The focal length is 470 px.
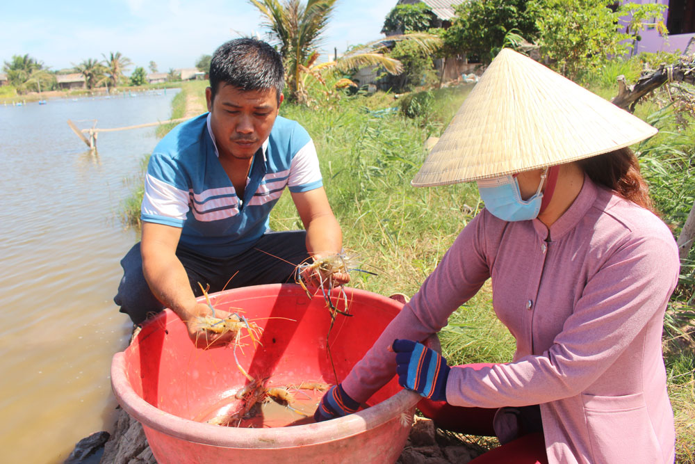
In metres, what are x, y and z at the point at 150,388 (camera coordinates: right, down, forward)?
(-0.77, 0.61, 1.82)

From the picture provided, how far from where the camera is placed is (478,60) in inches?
612

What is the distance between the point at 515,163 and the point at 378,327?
111 centimetres

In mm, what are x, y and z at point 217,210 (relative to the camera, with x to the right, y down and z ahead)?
(-636, -106, 2285)

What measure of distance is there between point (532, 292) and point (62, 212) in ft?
23.8

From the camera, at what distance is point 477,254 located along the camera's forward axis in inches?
60.1

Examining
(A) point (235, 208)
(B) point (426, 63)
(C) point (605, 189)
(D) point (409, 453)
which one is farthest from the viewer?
(B) point (426, 63)

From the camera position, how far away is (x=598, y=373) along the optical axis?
116 centimetres

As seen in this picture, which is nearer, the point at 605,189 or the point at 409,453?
the point at 605,189

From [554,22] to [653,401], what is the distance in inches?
288

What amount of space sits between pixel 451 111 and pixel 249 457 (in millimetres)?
7962

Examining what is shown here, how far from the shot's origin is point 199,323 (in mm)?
1523

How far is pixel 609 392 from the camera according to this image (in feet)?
4.04

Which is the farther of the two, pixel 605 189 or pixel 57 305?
pixel 57 305

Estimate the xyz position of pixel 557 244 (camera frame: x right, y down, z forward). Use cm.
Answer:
(58, 3, 128)

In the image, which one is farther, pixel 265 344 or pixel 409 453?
pixel 265 344

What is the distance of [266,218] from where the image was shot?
271 cm

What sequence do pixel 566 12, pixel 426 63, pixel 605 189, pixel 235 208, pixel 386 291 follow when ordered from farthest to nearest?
pixel 426 63, pixel 566 12, pixel 386 291, pixel 235 208, pixel 605 189

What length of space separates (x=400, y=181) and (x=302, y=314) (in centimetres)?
236

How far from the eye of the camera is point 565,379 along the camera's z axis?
117 cm

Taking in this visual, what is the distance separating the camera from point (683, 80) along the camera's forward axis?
301 cm

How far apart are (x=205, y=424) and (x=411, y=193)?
3204 millimetres

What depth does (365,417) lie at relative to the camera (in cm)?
122
